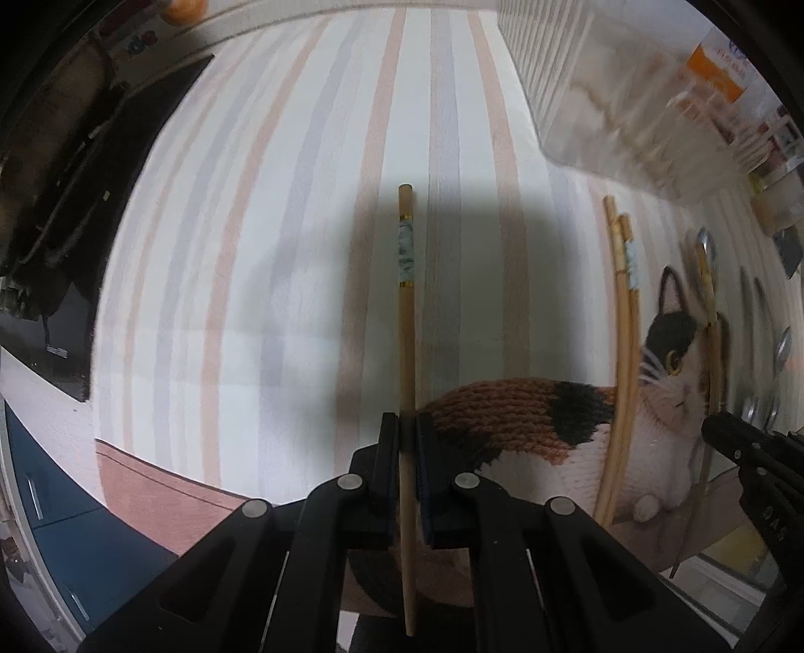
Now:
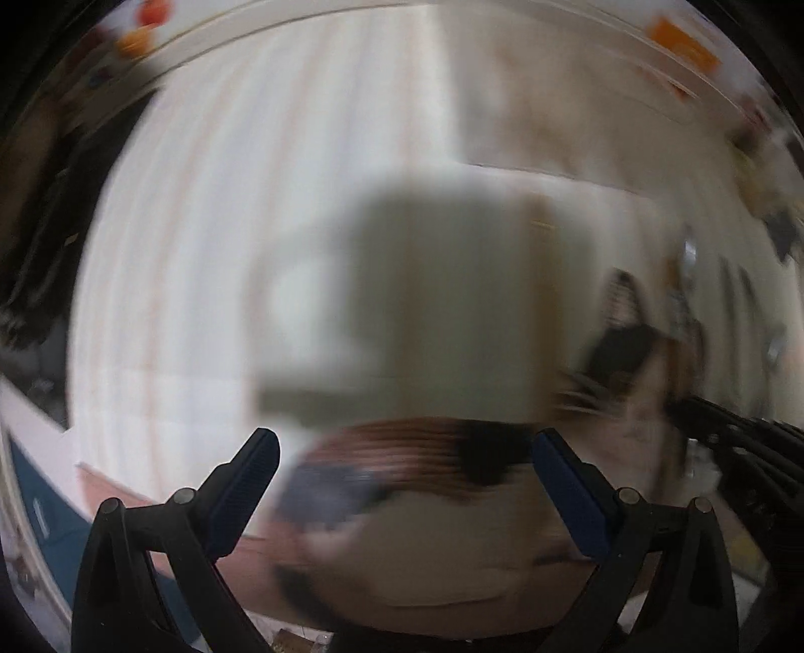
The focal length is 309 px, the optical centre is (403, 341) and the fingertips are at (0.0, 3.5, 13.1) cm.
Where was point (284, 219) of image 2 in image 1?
[377, 187]
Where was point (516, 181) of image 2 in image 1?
[587, 181]
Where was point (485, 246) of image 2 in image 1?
[564, 232]
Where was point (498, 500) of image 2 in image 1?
[584, 458]
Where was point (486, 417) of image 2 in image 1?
[575, 380]
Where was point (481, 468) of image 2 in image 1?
[571, 428]
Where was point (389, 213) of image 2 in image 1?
[482, 195]
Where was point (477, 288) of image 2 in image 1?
[561, 267]
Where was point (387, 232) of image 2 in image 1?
[482, 211]
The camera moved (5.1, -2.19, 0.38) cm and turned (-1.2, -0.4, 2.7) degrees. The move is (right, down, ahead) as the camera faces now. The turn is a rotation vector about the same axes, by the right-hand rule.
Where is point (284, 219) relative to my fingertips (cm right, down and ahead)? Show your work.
Match in image 1: (377, 187)
Lens distortion: too large to triangulate
Depth ≈ 15.0 cm
Right of the camera ≈ -6.5 cm
Down from the camera ≈ -6.6 cm
From the fingertips = (right, down, depth) − fingertips = (-6.5, -6.6, 15.0) − (0.0, 3.5, 13.1) = (-6.5, -10.1, 1.9) cm
Between the fingers? no
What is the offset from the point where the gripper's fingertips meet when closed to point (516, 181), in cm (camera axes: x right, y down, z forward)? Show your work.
Match in image 1: (587, 181)
Lens distortion: too large to triangulate
Depth ≈ 14.6 cm
Right of the camera ≈ 6.2 cm
Down from the camera ≈ -8.8 cm
From the fingertips = (right, down, depth) − fingertips = (6.2, -8.8, 14.6) − (0.0, 3.5, 13.1) = (6.2, -12.3, 1.5) cm
Between the fingers? no
